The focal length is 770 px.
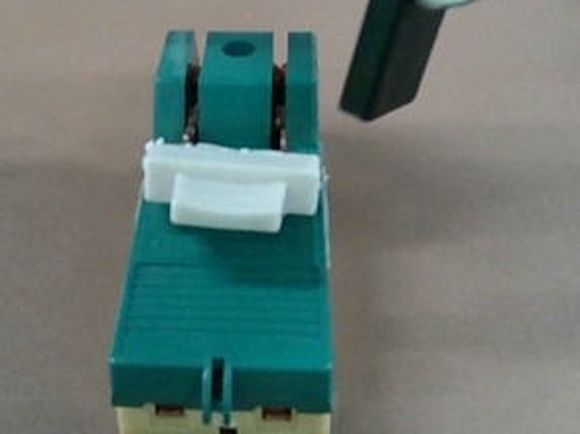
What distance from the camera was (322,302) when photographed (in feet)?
0.521

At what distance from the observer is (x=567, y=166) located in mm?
247

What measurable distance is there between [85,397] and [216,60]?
9.0 centimetres

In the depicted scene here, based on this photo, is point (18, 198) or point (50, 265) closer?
point (50, 265)

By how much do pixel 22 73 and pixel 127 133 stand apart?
6.1cm

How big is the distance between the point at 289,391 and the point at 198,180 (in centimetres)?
4.8

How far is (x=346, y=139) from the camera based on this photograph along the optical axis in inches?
10.07

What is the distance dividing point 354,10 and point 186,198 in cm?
19.6

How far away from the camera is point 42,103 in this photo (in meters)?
0.268

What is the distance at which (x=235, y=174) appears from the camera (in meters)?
0.164

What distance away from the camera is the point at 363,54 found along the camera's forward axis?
0.179 m

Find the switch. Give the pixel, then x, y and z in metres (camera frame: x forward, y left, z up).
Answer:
(227,296), at (0.159, 0.013, -0.017)

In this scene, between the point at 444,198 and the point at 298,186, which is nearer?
the point at 298,186

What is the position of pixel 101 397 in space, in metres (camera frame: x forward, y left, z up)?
(0.173, 0.043, -0.042)

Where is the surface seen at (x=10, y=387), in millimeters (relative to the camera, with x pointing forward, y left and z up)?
(174, 65, -40)

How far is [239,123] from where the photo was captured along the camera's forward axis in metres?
0.193

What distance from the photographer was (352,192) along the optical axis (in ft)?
0.767
